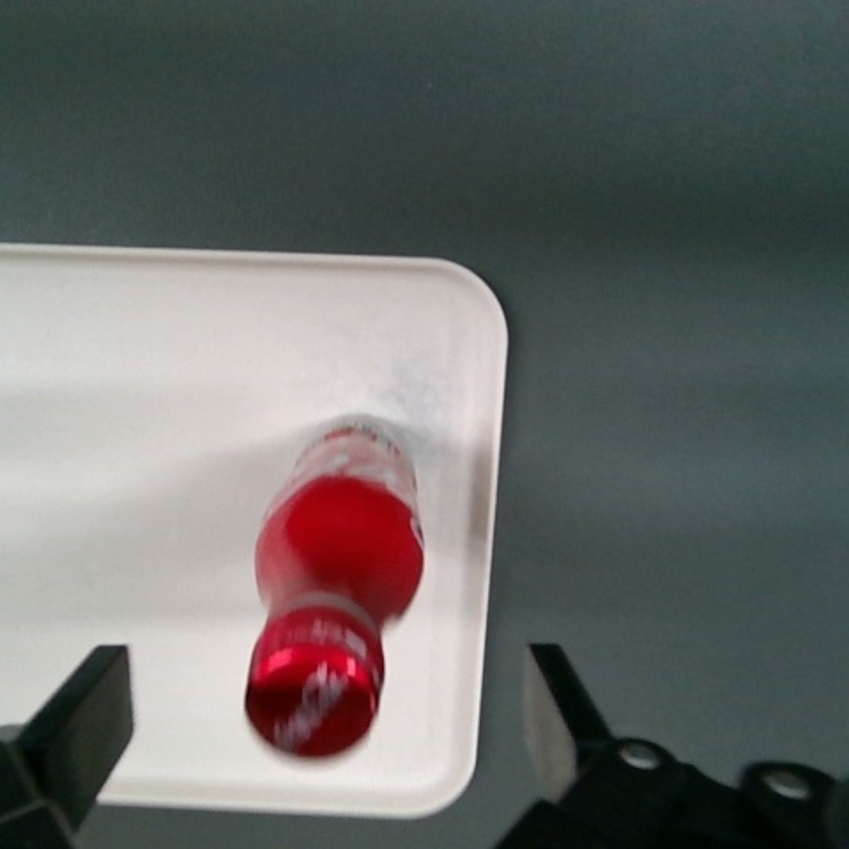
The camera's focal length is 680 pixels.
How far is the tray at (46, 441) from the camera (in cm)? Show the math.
True size ~ 27.2 cm
Edges: (129, 801), (149, 250)
Size in the image = sqrt((149 - 129)**2 + (801 - 250)**2) = 551 px
Depth = focal length * true size / size in the image = 680 * 27.2 / 551 = 33.6 cm
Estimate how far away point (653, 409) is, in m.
0.31
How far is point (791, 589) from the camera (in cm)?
32.1
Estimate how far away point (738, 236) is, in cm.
29.3
